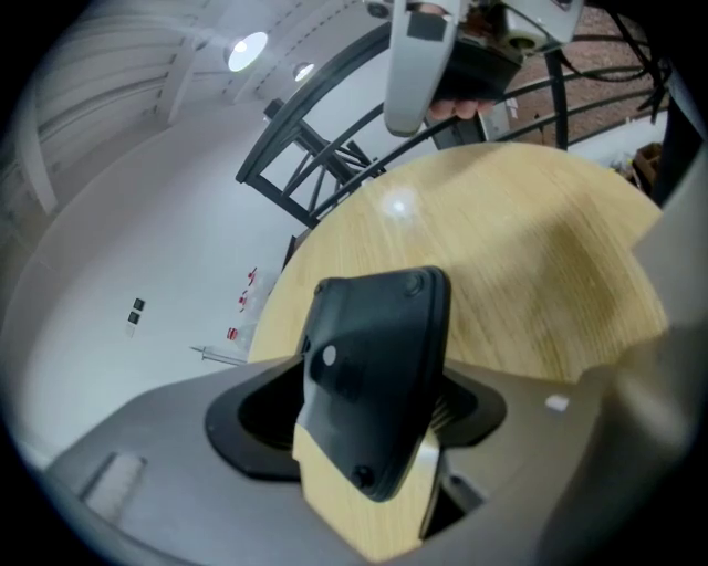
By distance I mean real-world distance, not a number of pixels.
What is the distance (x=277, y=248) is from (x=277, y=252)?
0.06m

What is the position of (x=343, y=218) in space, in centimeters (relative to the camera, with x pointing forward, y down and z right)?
(26.0, -10.0, -2.3)

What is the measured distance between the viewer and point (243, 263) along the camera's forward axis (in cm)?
157.5

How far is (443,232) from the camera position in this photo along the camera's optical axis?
0.13 m

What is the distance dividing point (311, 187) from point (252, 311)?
2.04 meters

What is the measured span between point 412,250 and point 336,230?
0.482 feet

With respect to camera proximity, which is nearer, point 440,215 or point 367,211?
point 440,215

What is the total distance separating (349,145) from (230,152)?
186.3 centimetres

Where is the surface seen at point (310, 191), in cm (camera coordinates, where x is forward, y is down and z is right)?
(239.7, -139.1, -74.8)

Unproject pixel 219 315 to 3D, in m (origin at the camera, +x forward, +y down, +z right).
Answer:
(1.234, 0.324, -1.244)

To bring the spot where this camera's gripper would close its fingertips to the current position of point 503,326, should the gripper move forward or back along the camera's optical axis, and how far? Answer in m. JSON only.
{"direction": "back", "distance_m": 0.032}

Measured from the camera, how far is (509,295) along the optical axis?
8.2 cm

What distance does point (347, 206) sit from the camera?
271 mm

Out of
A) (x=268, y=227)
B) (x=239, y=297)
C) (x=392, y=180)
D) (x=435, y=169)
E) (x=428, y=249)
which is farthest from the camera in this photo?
(x=268, y=227)

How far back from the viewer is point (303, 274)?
0.880 ft

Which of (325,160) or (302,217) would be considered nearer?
(302,217)

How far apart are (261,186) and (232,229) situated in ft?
4.52

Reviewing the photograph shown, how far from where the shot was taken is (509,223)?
9.5 centimetres

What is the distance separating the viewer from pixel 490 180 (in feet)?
0.38

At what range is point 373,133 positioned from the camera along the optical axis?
3.20 meters

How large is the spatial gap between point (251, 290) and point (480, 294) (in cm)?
175.9

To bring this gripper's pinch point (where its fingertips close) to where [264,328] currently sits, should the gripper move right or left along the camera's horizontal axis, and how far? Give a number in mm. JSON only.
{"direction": "left", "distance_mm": 188}

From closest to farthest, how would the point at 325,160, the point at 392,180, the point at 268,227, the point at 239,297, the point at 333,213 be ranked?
the point at 392,180 → the point at 333,213 → the point at 325,160 → the point at 239,297 → the point at 268,227

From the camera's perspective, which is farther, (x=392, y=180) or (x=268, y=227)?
(x=268, y=227)

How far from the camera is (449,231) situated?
12.9 centimetres

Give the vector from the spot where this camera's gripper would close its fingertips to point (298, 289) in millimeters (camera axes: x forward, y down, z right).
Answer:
(151, -38, -105)

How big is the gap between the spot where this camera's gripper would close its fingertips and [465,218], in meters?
0.14
